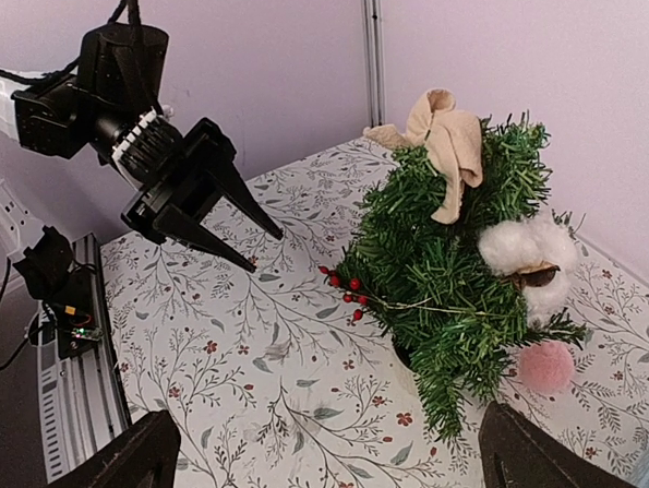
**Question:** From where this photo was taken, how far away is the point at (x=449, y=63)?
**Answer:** 645 mm

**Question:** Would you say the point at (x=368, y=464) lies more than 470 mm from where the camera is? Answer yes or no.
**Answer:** no

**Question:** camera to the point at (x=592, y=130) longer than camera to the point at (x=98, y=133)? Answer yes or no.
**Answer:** yes

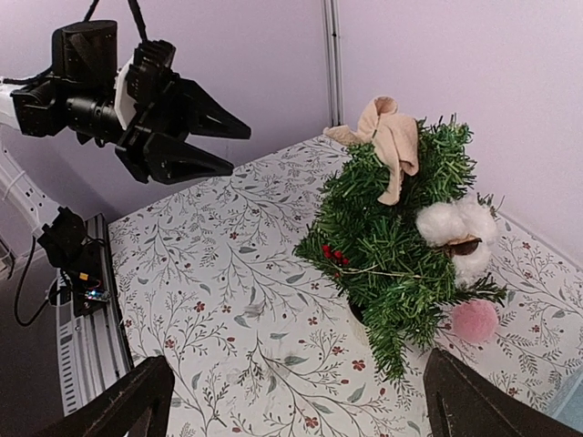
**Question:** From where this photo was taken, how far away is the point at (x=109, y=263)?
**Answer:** 554 mm

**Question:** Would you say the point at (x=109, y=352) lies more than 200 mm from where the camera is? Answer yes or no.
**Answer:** yes

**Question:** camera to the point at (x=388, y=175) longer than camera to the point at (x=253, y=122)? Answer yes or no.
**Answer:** no

